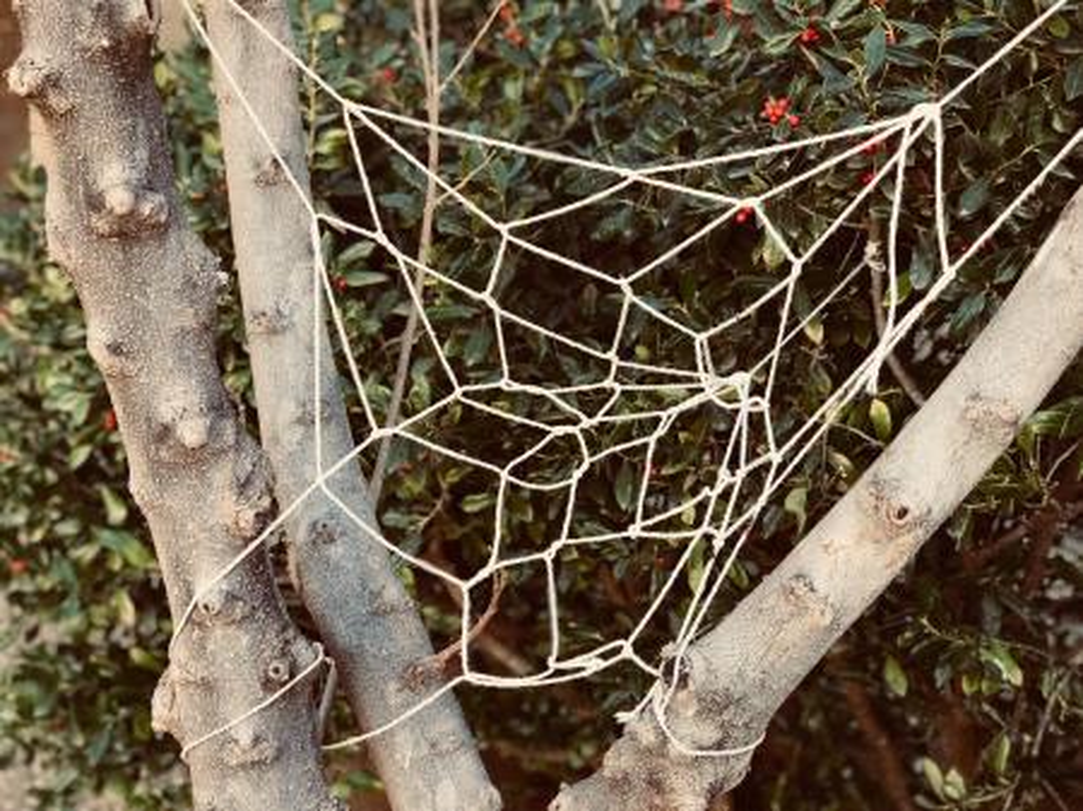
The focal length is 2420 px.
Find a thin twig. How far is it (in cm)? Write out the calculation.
Pixel: (879, 316)
Opposite edges: (870, 225), (915, 405)
Size in the image = sqrt((915 - 870)^2 + (405 - 225)^2) = 186 px
Real size ≈ 11.0 cm
Distance from the camera = focal length * real size / size in the image = 2420 * 11.0 / 186 = 143.1 cm
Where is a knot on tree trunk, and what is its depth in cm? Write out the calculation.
Pixel: (128, 212)
Opposite edges: (92, 215), (167, 208)
Size in the image = sqrt((167 - 92)^2 + (215 - 208)^2) = 75 px
Real size ≈ 3.8 cm
Distance from the camera = focal length * real size / size in the image = 2420 * 3.8 / 75 = 122.6 cm
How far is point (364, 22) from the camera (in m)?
1.852
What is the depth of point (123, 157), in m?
1.228
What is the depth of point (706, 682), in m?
1.249
